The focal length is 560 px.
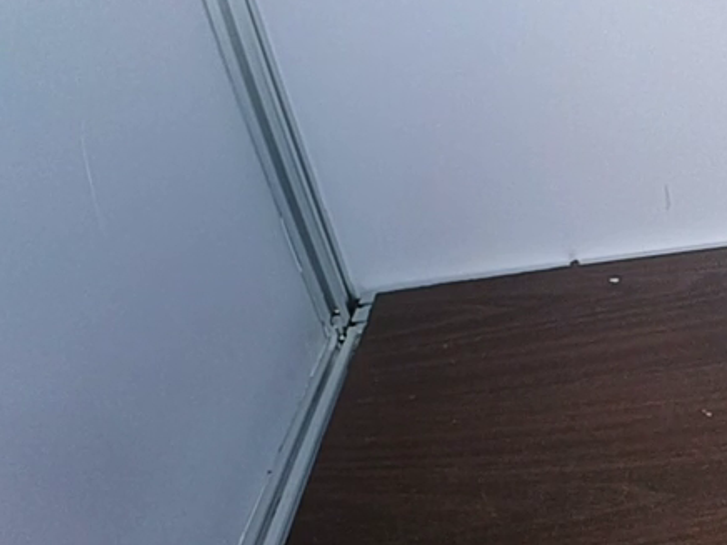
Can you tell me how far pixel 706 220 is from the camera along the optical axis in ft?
1.40

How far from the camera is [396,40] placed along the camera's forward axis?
426mm

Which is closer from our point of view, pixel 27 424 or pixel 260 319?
pixel 27 424

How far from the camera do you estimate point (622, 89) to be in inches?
15.68

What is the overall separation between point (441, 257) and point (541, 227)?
9.4 centimetres

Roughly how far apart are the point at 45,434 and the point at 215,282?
0.572 feet

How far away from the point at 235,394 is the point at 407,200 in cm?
22.7

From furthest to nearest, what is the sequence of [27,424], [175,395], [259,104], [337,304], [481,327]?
[337,304] > [259,104] > [481,327] > [175,395] > [27,424]

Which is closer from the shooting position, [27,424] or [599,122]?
[27,424]

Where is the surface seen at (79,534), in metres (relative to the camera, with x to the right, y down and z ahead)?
(-0.131, 0.114, 0.212)

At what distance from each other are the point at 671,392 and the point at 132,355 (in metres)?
0.30

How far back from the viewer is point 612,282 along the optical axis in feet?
1.34

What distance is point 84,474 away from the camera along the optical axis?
0.743 ft

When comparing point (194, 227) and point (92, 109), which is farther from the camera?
point (194, 227)

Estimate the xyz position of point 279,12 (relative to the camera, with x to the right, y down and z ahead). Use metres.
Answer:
(-0.073, -0.218, 0.435)

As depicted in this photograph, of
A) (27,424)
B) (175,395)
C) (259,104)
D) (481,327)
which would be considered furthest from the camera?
(259,104)

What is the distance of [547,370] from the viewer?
34.3 cm

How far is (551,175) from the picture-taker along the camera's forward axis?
446 mm

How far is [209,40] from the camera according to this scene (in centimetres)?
40.5

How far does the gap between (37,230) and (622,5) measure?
417 mm

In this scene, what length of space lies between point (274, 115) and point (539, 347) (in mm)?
284

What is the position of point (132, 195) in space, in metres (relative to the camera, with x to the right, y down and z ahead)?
(-0.132, -0.045, 0.302)

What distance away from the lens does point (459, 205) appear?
0.48 metres
